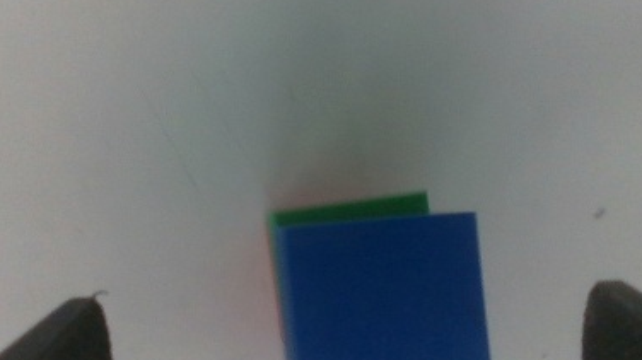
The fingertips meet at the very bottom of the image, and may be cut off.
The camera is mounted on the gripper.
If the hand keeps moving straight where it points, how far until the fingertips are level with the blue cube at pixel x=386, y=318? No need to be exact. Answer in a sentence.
To be level with the blue cube at pixel x=386, y=318, the gripper must still advance 3 in.
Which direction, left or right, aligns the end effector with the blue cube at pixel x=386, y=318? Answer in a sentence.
To line up with the blue cube at pixel x=386, y=318, the gripper must shift right.
